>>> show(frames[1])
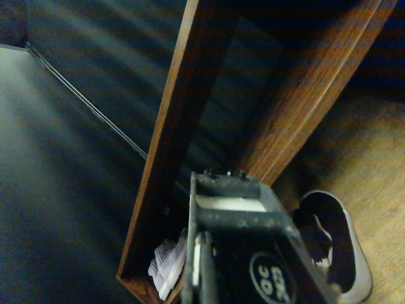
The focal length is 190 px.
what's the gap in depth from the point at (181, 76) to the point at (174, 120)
about 3.6 cm
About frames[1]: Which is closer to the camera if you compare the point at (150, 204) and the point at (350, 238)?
the point at (350, 238)
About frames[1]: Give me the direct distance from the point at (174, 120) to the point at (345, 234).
about 22.7 cm
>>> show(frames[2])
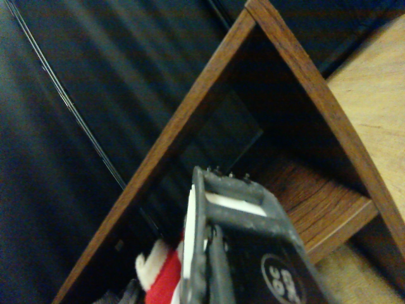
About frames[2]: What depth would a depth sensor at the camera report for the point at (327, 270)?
about 26.8 cm
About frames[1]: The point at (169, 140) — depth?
about 25.9 cm
